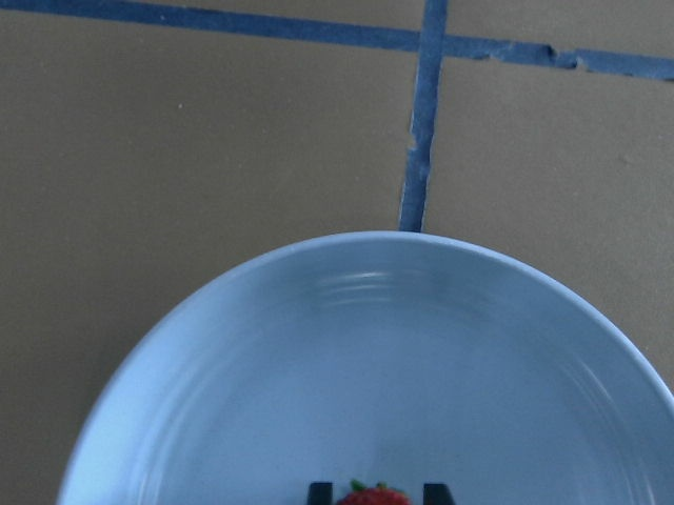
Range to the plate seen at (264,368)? 0.175 meters
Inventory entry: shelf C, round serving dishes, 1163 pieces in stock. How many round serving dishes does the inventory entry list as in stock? The entry lists 1163 pieces in stock.
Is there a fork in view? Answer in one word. No
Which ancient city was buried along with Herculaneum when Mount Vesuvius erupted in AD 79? Pompeii was buried in that eruption.
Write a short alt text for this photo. A gripper's view of a pale blue round dish on a brown surface marked with blue lines, with a small red and green object at the bottom edge.
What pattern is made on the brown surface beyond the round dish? Blue lines cross the brown surface and meet at roughly right angles, like a grid.
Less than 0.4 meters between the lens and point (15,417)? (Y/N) Y
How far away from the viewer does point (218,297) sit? 0.164 meters
